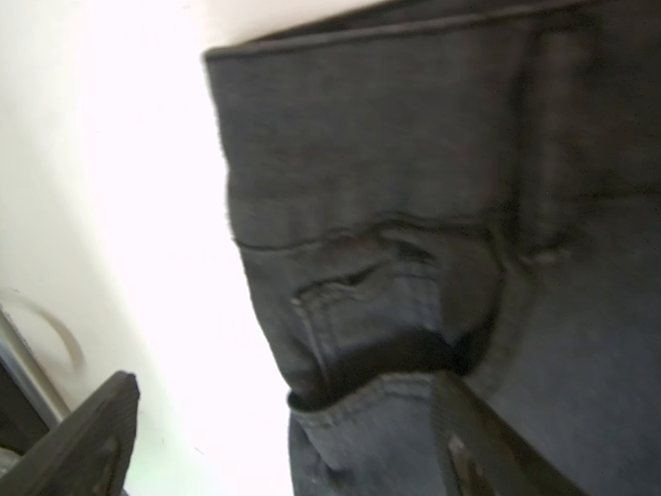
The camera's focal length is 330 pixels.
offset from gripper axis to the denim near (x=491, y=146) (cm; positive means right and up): [5.9, 5.9]
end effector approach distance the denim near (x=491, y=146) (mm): 27
